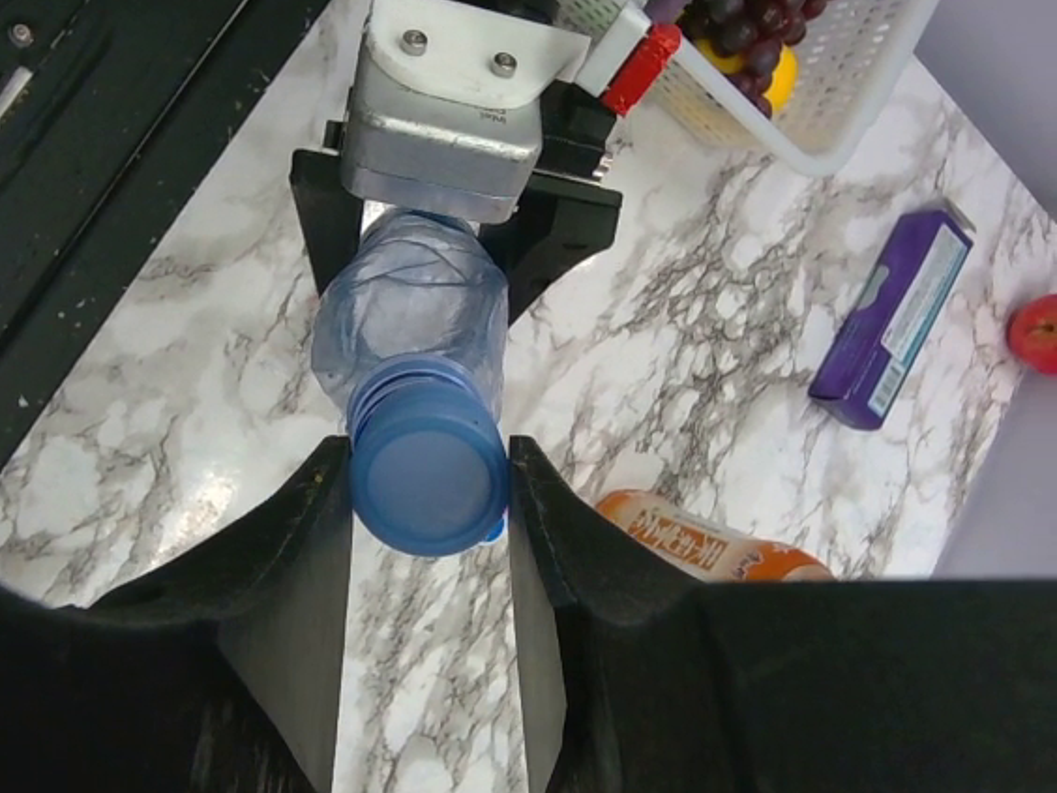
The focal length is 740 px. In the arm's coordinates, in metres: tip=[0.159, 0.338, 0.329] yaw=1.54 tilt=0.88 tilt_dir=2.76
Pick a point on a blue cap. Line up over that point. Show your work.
Blue cap: at (426, 484)
Going straight down, the gripper lands at: (432, 455)
Error right in the picture ≈ -0.005 m
Error up in the picture ≈ -0.004 m
Picture right, in the arm's axes = (cos(yaw), sin(yaw)) = (cos(1.54), sin(1.54)) = (0.031, 1.000)
Picture up, in the arm's axes = (-sin(yaw), cos(yaw)) = (-1.000, 0.031)
Move = error right × picture right + error up × picture up = -0.005 × (0.031, 1.000) + (-0.004) × (-1.000, 0.031) = (0.004, -0.005) m
New position = tip + move = (0.159, 0.338) + (0.004, -0.005) = (0.163, 0.333) m
Distance to move = √(0.004² + (-0.005)²) = 0.006 m
Already lined up (within 0.02 m)? 0.006 < 0.02, so yes
